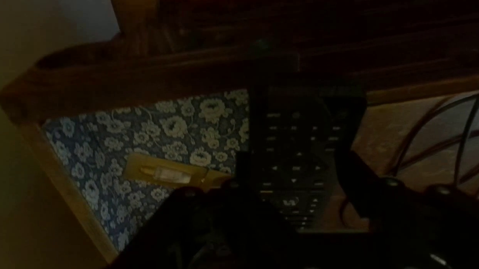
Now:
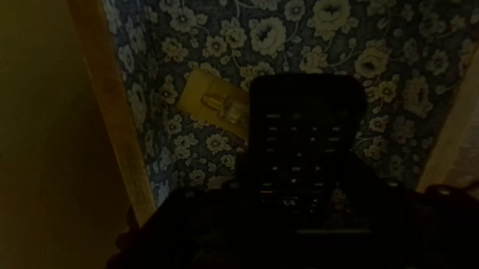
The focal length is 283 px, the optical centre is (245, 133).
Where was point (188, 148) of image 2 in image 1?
[139, 201]
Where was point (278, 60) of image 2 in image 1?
[186, 139]
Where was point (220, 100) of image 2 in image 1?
[152, 168]
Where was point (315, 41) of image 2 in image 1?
[207, 124]
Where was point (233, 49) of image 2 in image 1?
[154, 137]
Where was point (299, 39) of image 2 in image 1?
[196, 125]
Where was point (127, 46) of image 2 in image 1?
[76, 163]
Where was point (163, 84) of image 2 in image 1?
[111, 164]
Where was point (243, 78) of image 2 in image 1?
[165, 152]
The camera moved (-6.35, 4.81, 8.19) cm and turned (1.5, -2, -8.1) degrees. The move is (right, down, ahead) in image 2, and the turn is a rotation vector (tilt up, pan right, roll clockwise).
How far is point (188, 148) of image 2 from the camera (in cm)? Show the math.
Same point in image 1: (139, 201)
Lens distortion: small
Corrected for the turn = (139, 201) rotated by (-1.5, 2, 8.1) degrees = (141, 193)
Shift in x = 141 - 188 = -47 px
Pixels from centre = 141 - 245 = -104 px
Depth = (focal length * move right - pixels from centre * move ahead) / shift = (283 * (-6.35) - (-104) * 8.19) / (-47) = (-1797.05 - (-851.76)) / (-47) = -945.29 / (-47) = 20.1 cm
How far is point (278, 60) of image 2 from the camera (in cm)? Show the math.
Same point in image 1: (186, 139)
Lens distortion: small
Corrected for the turn = (186, 139) rotated by (-1.5, 2, 8.1) degrees = (195, 139)
Shift in x = 195 - 278 = -83 px
Pixels from centre = 195 - 245 = -50 px
Depth = (focal length * move right - pixels from centre * move ahead) / shift = (283 * (-6.35) - (-50) * 8.19) / (-83) = (-1797.05 - (-409.5)) / (-83) = -1387.55 / (-83) = 16.7 cm
